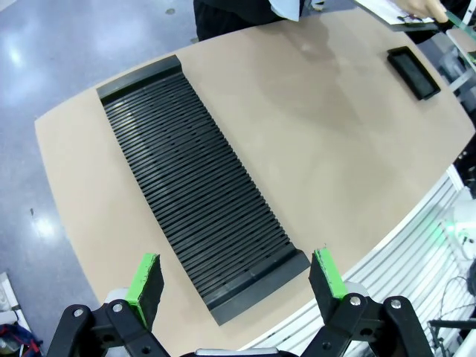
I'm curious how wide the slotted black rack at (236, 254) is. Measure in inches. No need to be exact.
About 7in
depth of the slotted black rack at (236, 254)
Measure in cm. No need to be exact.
About 43cm
